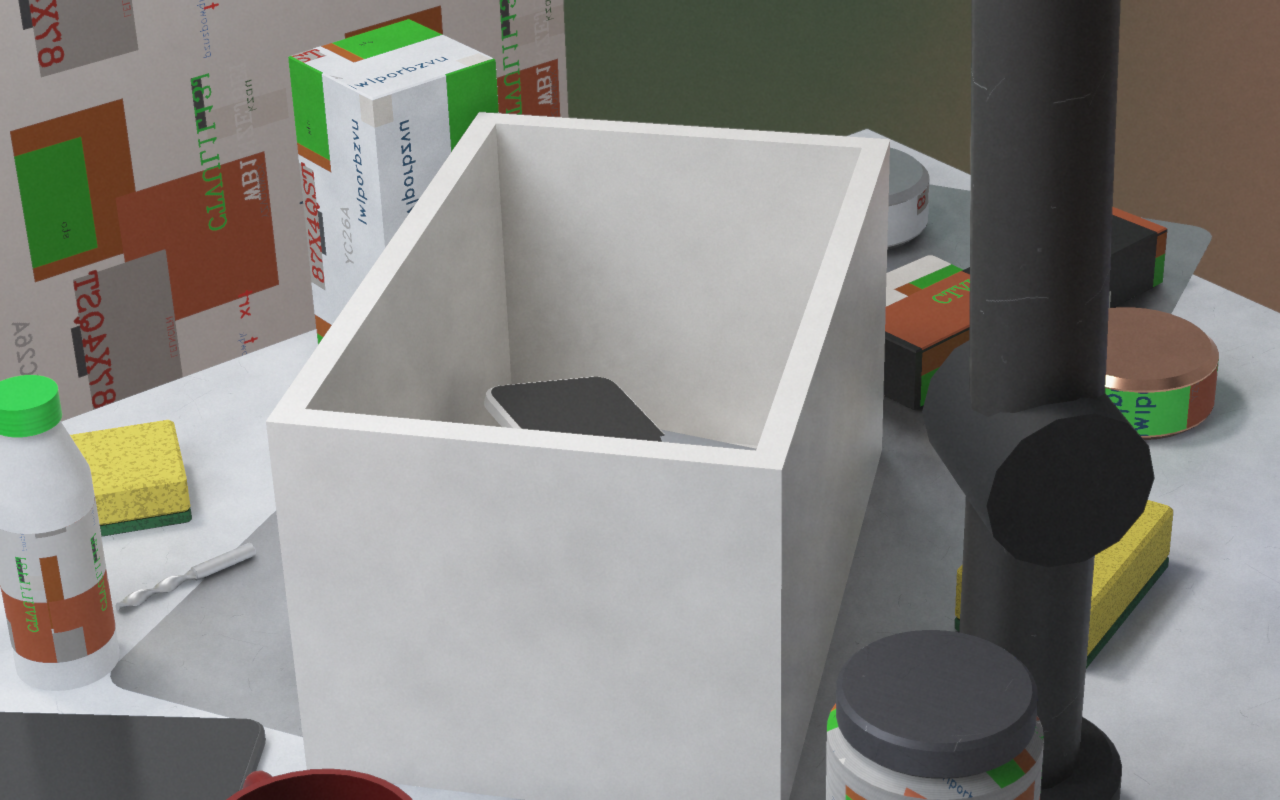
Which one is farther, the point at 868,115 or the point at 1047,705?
the point at 868,115

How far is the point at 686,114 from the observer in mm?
3951

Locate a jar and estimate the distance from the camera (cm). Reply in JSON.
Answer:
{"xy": [934, 722], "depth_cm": 83.8}

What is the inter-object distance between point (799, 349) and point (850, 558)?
0.631ft

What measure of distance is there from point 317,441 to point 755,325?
1.065 ft

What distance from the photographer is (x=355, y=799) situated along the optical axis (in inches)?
35.12

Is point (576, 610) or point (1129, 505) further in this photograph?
point (576, 610)

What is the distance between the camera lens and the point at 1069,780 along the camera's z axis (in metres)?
0.962

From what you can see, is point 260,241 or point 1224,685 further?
point 260,241

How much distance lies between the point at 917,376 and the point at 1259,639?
24.7 cm

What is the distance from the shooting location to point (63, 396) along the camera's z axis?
5.580 ft

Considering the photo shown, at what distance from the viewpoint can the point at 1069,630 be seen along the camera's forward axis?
92.4cm

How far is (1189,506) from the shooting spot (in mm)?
1194

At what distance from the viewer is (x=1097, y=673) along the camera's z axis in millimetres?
1080

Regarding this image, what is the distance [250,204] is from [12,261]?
17.9cm

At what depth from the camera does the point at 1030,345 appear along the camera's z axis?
2.819 ft

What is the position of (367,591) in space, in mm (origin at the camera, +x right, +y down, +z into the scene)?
(-108, 76, 979)

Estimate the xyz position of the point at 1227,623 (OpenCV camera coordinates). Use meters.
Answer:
(0.263, 0.100, 1.110)
